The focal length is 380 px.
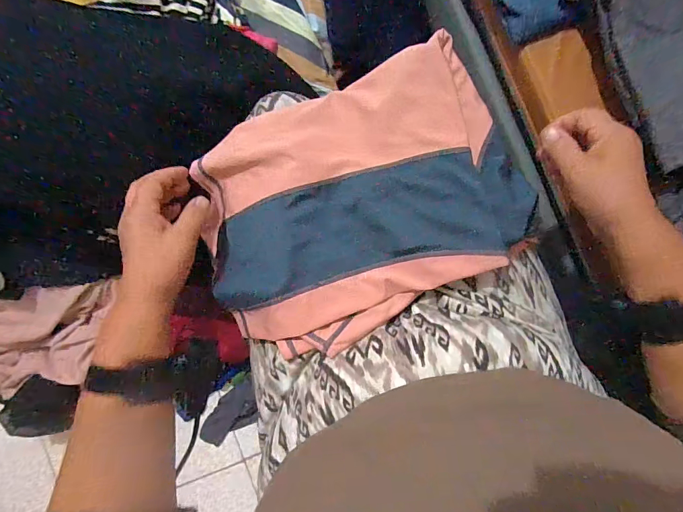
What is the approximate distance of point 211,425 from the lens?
2.790 feet

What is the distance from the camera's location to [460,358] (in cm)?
31.3

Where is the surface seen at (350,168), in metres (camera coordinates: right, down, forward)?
(0.010, -0.088, 0.387)

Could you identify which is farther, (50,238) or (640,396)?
(50,238)

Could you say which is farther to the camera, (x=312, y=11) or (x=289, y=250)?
(x=312, y=11)

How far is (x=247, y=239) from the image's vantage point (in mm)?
397

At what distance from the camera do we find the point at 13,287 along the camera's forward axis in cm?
65.5

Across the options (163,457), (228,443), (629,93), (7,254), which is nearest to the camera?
(163,457)

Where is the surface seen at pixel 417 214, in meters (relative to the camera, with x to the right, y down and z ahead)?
(0.077, -0.042, 0.379)

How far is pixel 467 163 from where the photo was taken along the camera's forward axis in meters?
0.367

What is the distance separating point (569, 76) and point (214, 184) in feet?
1.432

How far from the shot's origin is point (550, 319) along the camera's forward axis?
0.381m

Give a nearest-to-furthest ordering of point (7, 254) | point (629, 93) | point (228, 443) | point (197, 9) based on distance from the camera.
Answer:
point (629, 93), point (197, 9), point (7, 254), point (228, 443)

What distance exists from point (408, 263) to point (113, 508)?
1.040 feet

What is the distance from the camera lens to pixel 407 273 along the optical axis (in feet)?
1.218

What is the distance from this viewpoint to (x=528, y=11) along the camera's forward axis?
43.7 centimetres

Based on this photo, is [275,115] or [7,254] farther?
[7,254]

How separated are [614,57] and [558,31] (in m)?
0.076

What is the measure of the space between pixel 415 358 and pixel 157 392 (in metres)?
0.229

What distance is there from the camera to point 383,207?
1.264ft

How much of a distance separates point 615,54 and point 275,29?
1.467 feet

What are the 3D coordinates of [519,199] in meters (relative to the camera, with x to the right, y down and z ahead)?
(0.172, -0.054, 0.356)

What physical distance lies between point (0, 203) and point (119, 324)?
1.475 feet
